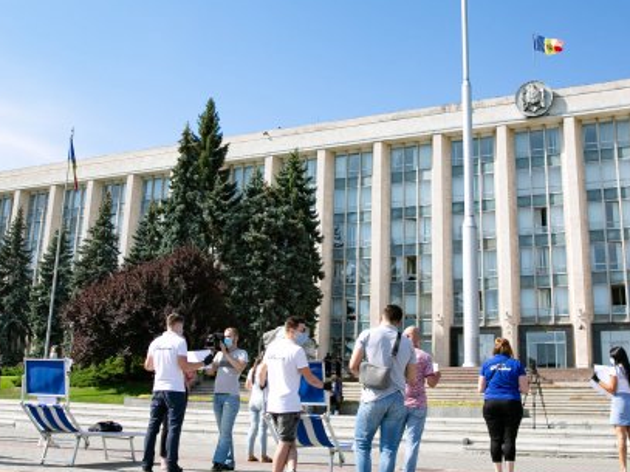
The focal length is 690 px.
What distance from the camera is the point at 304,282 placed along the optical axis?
4436 centimetres

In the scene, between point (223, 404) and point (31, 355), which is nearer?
point (223, 404)

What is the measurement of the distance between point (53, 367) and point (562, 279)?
43060mm

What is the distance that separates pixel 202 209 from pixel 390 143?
18.1 m

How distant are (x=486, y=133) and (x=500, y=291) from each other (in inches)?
492

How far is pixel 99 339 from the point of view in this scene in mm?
38285

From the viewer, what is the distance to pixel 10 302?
2107 inches

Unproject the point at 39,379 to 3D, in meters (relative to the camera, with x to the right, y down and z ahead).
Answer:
(-4.31, 2.24, 10.80)

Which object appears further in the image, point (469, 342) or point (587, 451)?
point (469, 342)

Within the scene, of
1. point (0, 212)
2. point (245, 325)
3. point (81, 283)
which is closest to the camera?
point (245, 325)

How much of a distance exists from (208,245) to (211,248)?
0.54 m

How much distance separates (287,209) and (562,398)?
20413 millimetres

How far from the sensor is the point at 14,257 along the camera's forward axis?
54.7 m

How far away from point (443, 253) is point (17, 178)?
149 ft

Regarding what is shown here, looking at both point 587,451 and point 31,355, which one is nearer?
point 587,451

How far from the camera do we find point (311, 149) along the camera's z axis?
189 ft

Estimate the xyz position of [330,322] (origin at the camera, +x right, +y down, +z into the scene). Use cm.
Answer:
(119, 676, 5421)

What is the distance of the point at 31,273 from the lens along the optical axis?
5721 cm

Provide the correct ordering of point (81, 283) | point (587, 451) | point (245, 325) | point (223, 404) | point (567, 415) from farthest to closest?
1. point (81, 283)
2. point (245, 325)
3. point (567, 415)
4. point (587, 451)
5. point (223, 404)

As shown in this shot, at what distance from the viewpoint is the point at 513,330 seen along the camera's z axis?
48.0m

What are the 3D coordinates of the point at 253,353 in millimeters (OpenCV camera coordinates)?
(-4052, 7646, 45131)

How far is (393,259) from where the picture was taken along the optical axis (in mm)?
53350

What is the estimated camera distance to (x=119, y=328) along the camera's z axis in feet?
124
